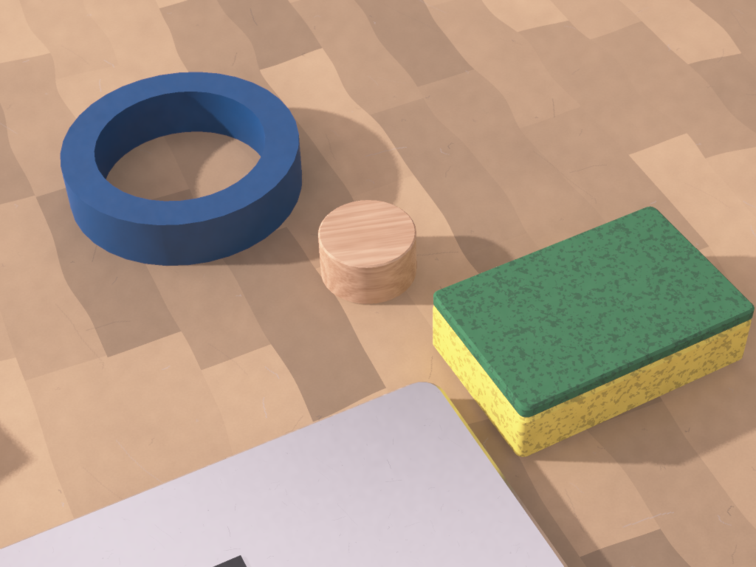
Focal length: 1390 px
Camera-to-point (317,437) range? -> 515 millimetres
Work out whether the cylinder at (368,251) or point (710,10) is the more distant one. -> point (710,10)
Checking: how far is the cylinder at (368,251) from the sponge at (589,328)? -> 99 millimetres
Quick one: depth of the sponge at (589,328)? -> 525 millimetres
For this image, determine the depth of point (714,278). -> 542 millimetres
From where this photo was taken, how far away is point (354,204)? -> 589 millimetres
